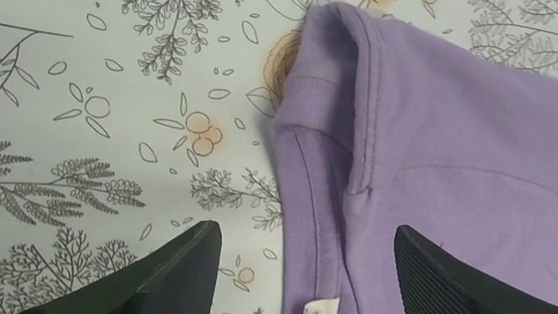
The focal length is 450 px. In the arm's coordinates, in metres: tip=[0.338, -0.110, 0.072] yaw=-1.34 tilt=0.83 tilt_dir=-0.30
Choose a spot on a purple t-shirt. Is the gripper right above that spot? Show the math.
Purple t-shirt: pixel (545, 181)
Where the gripper would land: (243, 200)
Gap right in the image ≈ 0.195 m
Gap up in the image ≈ -0.008 m (measured parallel to the ground, though from here the point appears above the landing spot)
Image right, in the arm's axes = (cos(yaw), sin(yaw)) = (cos(-1.34), sin(-1.34)) = (0.229, -0.973)
Image up, in the arm's axes = (-sin(yaw), cos(yaw)) = (0.973, 0.229)
Move = gap right × image right + gap up × image up = 0.195 × (0.229, -0.973) + (-0.008) × (0.973, 0.229) = (0.037, -0.192) m
Goal = tip + move = (0.338, -0.110) + (0.037, -0.192) = (0.375, -0.302) m
Distance to move = √(0.037² + (-0.192)²) = 0.196 m
Lined up (within 0.02 m)? 0.196 ≥ 0.02, so no
